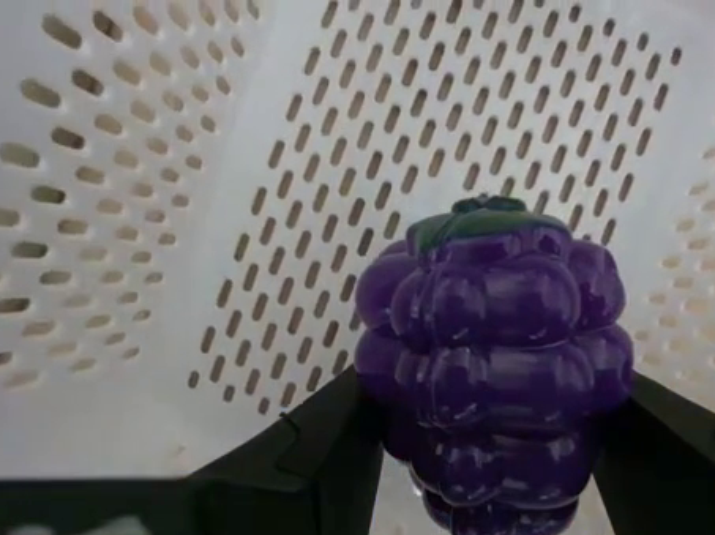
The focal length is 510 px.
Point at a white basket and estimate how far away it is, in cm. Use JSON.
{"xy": [188, 149], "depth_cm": 12.8}
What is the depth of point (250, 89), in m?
0.141
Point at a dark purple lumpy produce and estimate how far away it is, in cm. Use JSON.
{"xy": [494, 349], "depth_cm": 7.6}
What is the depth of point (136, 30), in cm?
9.6
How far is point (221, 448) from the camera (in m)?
0.148
